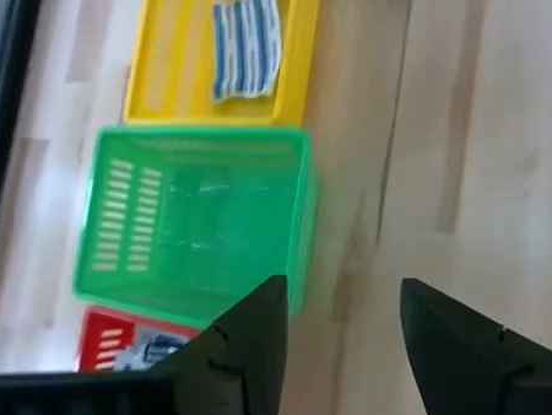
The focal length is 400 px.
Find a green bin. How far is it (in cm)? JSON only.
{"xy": [200, 219], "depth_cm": 29.1}
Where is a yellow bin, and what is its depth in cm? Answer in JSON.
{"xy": [173, 69], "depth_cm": 27.7}
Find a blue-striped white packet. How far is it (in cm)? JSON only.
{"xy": [249, 48], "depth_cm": 28.3}
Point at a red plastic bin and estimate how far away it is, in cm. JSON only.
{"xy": [109, 324], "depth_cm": 25.7}
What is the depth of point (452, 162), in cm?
23.5
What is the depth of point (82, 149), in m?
0.343
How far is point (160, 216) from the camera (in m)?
0.298
